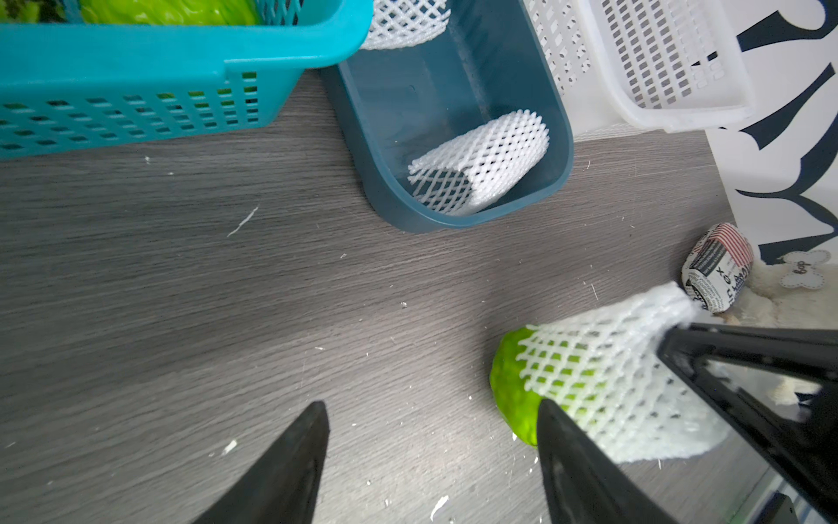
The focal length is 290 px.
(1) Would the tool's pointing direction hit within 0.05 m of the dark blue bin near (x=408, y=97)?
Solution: No
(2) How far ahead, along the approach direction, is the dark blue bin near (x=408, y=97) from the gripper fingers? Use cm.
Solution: About 20.3 cm
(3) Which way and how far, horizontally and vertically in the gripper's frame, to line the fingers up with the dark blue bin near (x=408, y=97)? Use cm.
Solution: 1.4 cm left; 8.6 cm up
